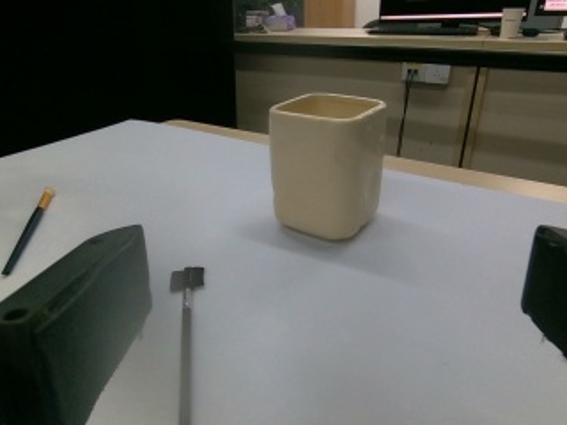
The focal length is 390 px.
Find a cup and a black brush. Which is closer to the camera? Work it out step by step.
Cup: at (328, 165), depth: about 30.0 cm
Black brush: at (186, 346), depth: about 23.8 cm
Depths: 23.8 < 30.0
Closer: black brush
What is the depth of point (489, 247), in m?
0.331
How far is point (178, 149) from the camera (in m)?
0.563
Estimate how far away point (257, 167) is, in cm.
49.9
